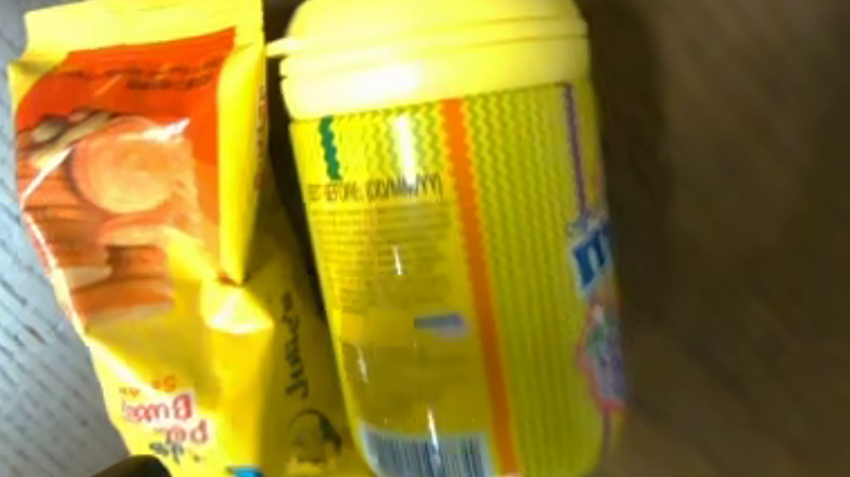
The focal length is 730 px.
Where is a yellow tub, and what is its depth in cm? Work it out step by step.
Pixel: (455, 228)
Endpoints: (317, 263), (603, 215)
Apparent span = sqrt((603 - 317)^2 + (263 - 215)^2) = 290 px
Real span: about 5.2 cm
Distance from the camera = focal length * real span / apparent span = 730 * 5.2 / 290 = 13.1 cm
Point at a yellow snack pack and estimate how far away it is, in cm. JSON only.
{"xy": [160, 228], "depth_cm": 13.3}
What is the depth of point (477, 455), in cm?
12.7
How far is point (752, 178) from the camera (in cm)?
19.1
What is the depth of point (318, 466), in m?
0.14
